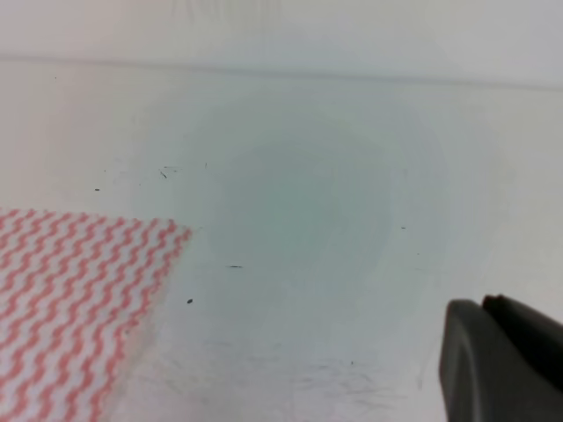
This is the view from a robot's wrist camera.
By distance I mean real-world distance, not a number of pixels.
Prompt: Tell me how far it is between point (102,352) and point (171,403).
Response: About 5.6 cm.

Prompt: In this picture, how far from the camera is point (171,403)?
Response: About 27.7 cm.

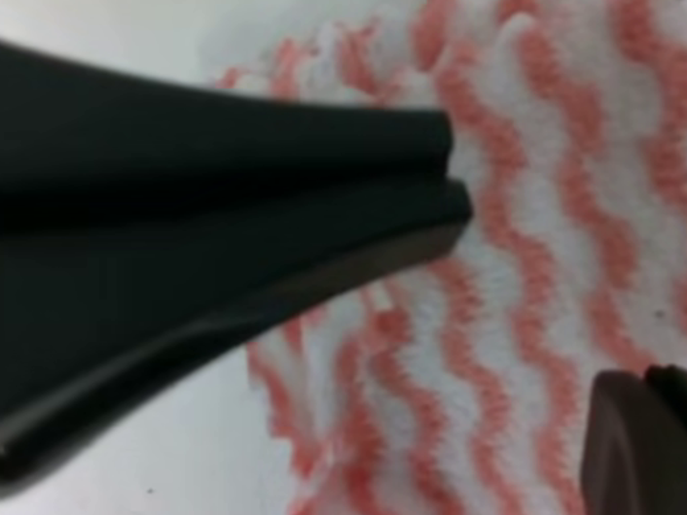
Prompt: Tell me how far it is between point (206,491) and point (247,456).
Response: About 1.7 cm.

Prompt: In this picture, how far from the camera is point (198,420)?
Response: About 19.7 cm.

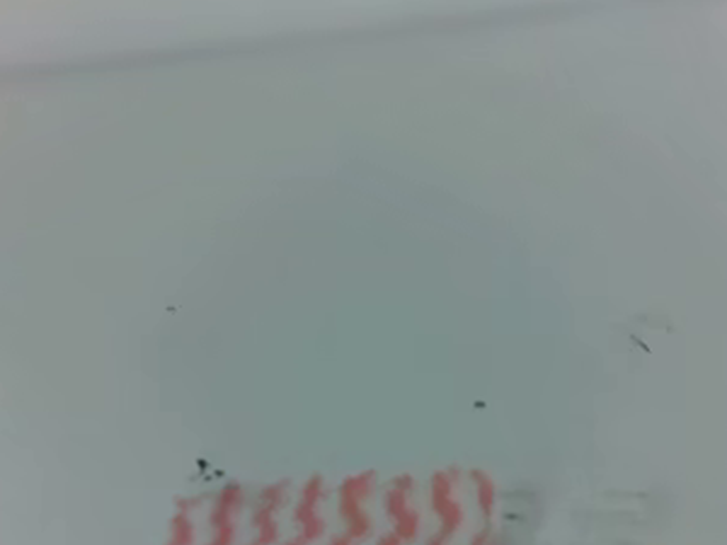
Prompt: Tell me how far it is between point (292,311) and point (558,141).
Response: About 14.7 cm.

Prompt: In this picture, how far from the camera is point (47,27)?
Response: About 75.1 cm.

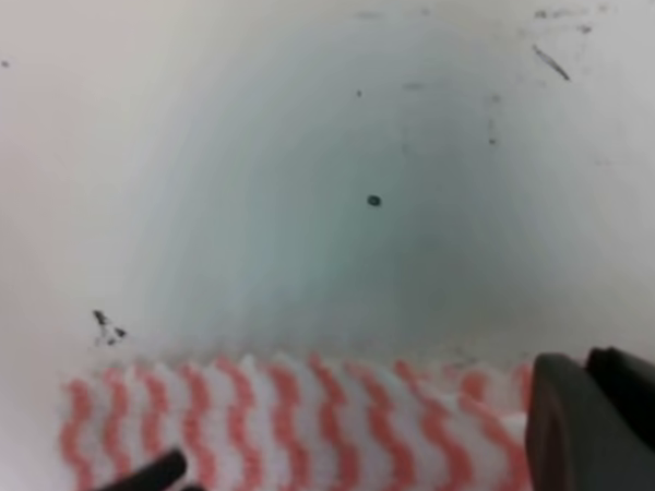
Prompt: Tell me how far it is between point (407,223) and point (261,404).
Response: About 6.8 cm.

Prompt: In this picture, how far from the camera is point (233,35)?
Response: About 23.0 cm.

